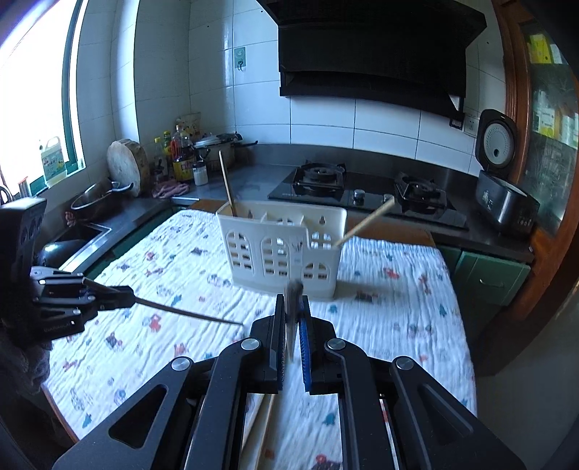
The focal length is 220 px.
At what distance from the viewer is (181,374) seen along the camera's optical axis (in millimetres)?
59

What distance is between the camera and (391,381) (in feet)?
0.20

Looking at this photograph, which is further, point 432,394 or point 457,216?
point 457,216

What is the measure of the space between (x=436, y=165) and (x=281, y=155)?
32.58 inches

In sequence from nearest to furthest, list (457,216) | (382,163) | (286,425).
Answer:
(286,425) → (457,216) → (382,163)

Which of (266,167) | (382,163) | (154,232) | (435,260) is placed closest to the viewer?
(435,260)

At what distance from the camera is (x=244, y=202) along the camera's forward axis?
0.37 meters

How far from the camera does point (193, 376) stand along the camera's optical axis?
0.06 m

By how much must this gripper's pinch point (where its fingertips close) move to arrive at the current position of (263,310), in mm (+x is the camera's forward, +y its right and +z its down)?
(224, -43, 69)

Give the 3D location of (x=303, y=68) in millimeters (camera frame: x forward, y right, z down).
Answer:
(777, 69, -815)

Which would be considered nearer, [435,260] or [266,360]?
[266,360]

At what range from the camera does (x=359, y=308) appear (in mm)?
352

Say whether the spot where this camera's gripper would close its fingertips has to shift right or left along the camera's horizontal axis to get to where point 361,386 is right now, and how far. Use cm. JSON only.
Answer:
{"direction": "right", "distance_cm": 2.1}

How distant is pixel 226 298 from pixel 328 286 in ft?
0.58

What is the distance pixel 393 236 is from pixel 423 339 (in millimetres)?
319

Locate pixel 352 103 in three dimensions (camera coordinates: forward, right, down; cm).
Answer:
(89.2, 31.1, -69.3)

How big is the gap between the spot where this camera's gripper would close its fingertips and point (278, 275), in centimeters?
23.0

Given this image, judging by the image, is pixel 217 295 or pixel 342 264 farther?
pixel 342 264

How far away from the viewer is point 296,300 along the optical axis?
110 millimetres

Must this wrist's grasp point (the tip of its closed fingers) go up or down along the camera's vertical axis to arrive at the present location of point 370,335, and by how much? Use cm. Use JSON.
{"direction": "down", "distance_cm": 10.0}

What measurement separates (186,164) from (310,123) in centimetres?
64.7

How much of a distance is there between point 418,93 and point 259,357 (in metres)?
1.14

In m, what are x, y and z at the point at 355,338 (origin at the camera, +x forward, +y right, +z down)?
(0.302, 0.100, 0.138)

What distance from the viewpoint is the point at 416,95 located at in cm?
71.5

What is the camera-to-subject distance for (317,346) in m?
0.08

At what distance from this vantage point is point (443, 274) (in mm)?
406

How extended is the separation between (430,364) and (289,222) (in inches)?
12.70
